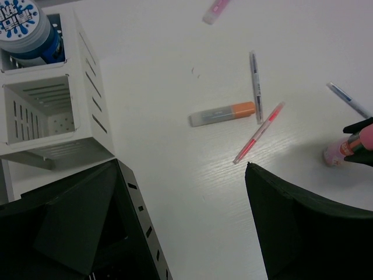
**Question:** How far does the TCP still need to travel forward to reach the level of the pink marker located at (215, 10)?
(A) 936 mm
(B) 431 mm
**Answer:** B

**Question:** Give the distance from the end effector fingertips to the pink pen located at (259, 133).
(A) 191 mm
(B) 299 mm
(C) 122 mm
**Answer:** B

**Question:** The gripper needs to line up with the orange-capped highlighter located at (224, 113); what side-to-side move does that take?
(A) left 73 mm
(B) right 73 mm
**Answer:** B

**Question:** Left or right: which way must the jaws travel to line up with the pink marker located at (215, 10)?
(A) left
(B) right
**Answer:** B

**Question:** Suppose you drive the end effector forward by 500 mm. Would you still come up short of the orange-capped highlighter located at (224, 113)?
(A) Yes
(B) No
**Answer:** B

